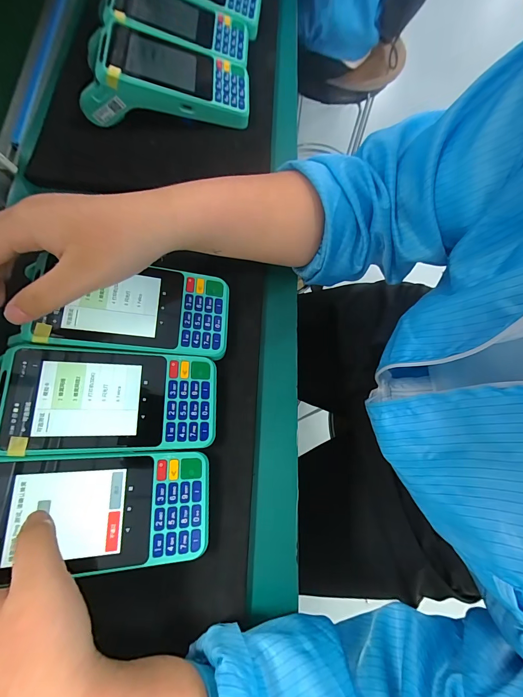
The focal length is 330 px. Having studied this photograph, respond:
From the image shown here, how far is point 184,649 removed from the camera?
0.22 metres

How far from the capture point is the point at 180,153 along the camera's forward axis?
36.7 centimetres

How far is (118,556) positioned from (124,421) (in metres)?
0.09

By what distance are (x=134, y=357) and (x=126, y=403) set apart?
35 millimetres

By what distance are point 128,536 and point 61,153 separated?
37.7cm

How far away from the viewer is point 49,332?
233 millimetres

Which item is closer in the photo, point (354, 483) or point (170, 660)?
point (170, 660)

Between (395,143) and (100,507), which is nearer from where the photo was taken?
(100,507)

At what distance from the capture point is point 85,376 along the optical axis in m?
0.24

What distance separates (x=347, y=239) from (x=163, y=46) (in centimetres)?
29.5

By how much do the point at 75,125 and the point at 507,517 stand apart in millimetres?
494

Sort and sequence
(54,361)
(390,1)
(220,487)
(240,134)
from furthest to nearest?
1. (390,1)
2. (240,134)
3. (220,487)
4. (54,361)

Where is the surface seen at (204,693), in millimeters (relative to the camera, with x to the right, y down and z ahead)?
(-31, 190, 179)

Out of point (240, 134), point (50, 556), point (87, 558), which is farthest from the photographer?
point (240, 134)

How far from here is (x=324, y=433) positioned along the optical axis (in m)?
0.81

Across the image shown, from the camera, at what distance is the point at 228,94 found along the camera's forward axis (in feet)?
1.15

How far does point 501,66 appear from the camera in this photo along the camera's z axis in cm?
21.6

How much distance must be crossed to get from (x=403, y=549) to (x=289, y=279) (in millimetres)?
340

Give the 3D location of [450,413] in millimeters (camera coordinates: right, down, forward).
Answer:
(121, 42, 208)

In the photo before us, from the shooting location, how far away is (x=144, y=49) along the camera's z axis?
13.18 inches

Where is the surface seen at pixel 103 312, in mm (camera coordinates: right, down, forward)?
(-122, -28, 251)

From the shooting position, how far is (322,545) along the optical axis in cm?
43.1
